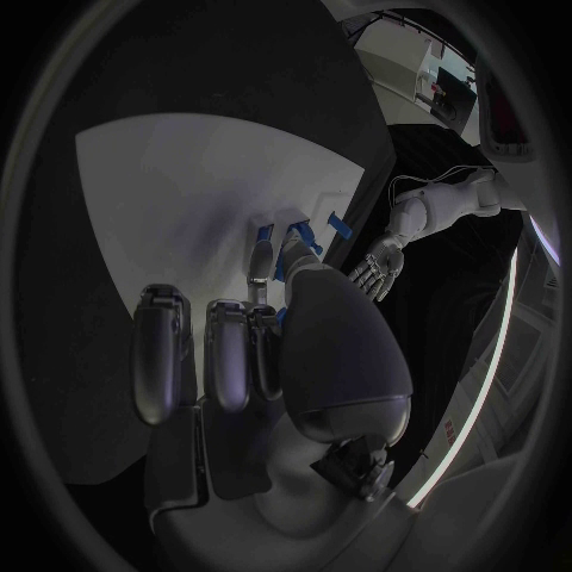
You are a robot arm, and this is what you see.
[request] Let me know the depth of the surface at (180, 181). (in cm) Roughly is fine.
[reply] 8 centimeters
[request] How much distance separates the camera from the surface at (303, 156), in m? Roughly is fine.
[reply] 0.14 meters
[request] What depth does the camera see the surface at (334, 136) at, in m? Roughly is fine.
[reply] 0.16 meters
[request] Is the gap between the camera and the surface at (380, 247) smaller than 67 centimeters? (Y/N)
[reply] Y
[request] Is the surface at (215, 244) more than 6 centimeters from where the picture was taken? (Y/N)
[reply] Y
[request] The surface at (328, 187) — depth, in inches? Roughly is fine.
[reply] 8 inches
